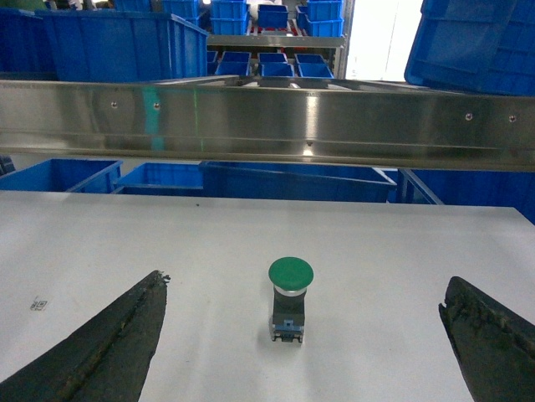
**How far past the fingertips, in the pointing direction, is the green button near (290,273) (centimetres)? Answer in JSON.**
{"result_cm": 14.8}

